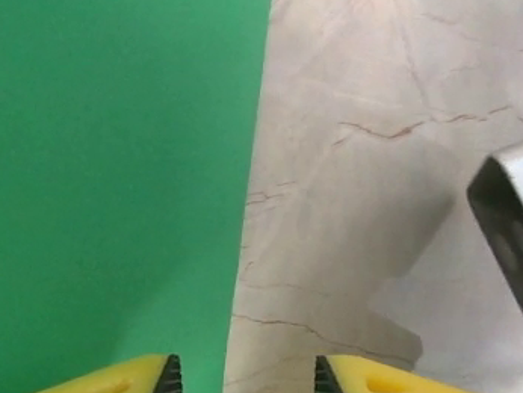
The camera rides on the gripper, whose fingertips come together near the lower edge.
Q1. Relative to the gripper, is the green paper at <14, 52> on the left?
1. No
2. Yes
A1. 2. Yes

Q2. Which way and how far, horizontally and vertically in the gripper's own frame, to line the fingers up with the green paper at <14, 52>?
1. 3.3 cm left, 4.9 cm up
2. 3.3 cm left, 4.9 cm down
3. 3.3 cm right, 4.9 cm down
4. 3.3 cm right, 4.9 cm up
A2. 1. 3.3 cm left, 4.9 cm up

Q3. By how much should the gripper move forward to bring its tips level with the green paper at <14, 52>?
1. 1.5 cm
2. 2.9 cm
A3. 1. 1.5 cm

